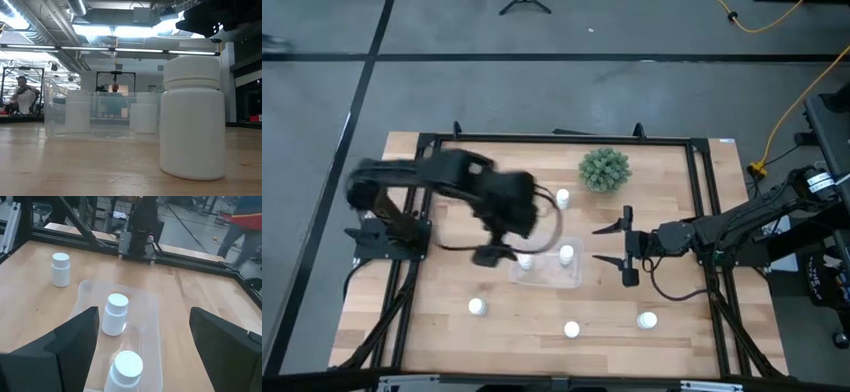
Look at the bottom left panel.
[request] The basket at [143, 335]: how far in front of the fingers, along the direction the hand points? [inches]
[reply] Around 8.4 inches forward.
